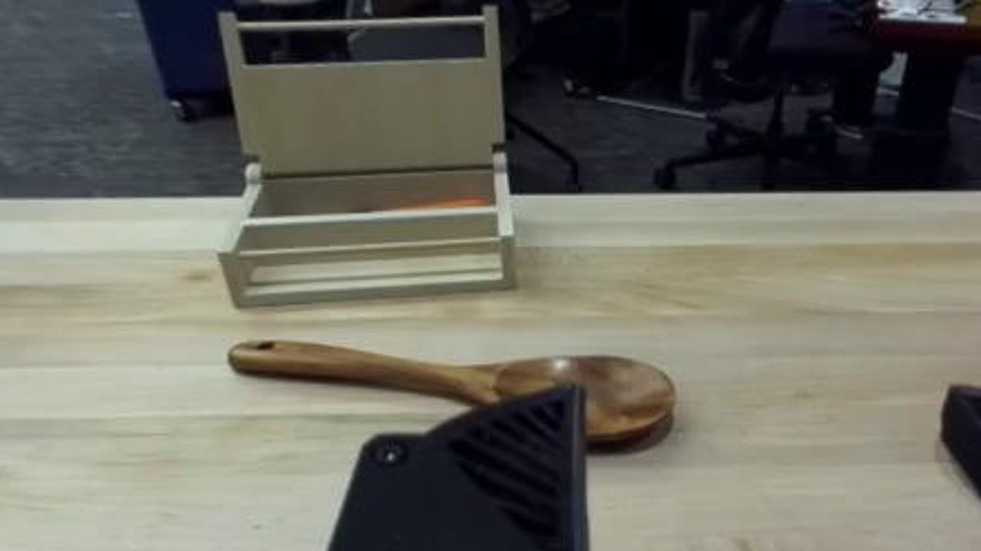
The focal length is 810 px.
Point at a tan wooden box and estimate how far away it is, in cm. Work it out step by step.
Location: (352, 189)
Opposite edges: (262, 159), (502, 150)
Size in the image = sqrt((502 - 262)^2 + (159 - 150)^2) = 240 px
Physical size: about 17.5 cm
Depth = focal length * physical size / size in the image = 810 * 17.5 / 240 = 59.1 cm
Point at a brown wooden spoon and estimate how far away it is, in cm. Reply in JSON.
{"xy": [628, 385], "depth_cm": 42.3}
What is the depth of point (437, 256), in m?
0.554
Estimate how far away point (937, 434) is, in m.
0.419
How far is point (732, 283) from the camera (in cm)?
53.5
